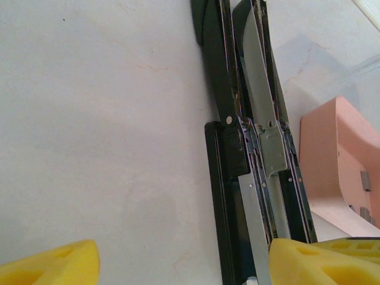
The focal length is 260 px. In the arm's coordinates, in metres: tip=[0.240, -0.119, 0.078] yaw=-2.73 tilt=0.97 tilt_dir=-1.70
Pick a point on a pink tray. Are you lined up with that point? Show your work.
Pink tray: at (328, 163)
Going straight down, the gripper lands at: (112, 250)
Error right in the image ≈ 0.191 m
Error up in the image ≈ 0.075 m
Image right, in the arm's axes = (cos(yaw), sin(yaw)) = (cos(-2.73), sin(-2.73)) = (-0.916, -0.400)
Image up, in the arm's axes = (-sin(yaw), cos(yaw)) = (0.400, -0.916)
Move = error right × image right + error up × image up = 0.191 × (-0.916, -0.400) + 0.075 × (0.400, -0.916) = (-0.145, -0.145) m
New position = tip + move = (0.240, -0.119) + (-0.145, -0.145) = (0.095, -0.264) m
Length of the move = √((-0.145)² + (-0.145)²) = 0.205 m
Lined up (within 0.02 m)? 0.205 ≥ 0.02, so no
